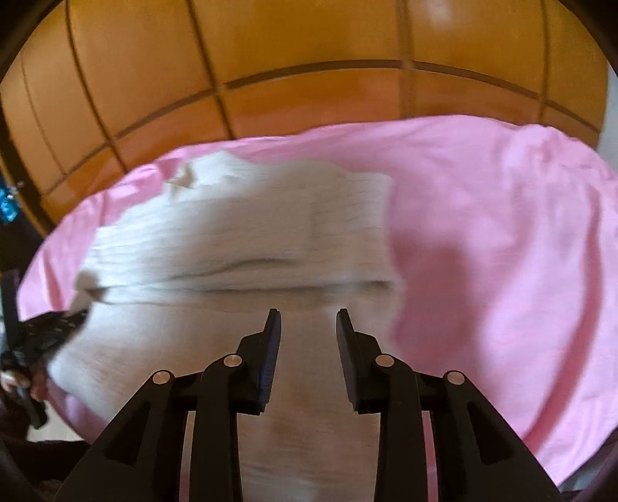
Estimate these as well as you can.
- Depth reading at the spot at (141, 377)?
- Depth: 15.4 cm.
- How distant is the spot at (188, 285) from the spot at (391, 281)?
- The distance is about 17.9 cm.
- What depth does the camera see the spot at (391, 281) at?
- 18.4 cm or so.
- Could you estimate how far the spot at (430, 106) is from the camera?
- 36.4 cm.
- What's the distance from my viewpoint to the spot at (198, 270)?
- Its depth is about 20.8 cm.
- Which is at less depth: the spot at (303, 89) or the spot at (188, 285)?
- Going with the spot at (188, 285).
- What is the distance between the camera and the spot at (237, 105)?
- Maybe 40.6 cm.
